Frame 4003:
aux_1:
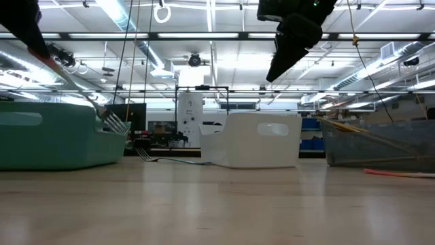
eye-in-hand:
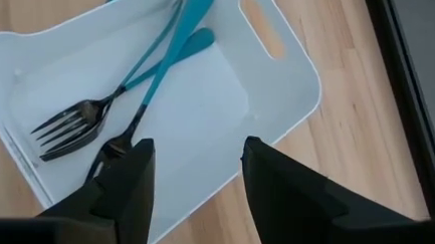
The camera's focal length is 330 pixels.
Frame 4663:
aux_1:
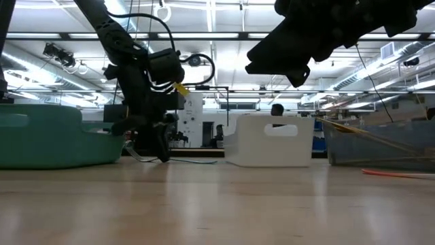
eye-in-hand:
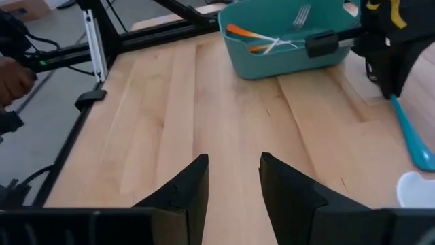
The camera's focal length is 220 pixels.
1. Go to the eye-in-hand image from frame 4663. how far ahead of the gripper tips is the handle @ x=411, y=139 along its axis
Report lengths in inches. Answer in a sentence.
The approach-axis offset between the TCP and the handle @ x=411, y=139 is 4.6 inches.
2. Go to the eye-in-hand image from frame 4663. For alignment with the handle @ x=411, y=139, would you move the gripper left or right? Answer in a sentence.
Relative to the end effector, the handle @ x=411, y=139 falls on the right.
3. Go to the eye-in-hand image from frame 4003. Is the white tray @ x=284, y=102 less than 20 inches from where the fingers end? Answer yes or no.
Yes.
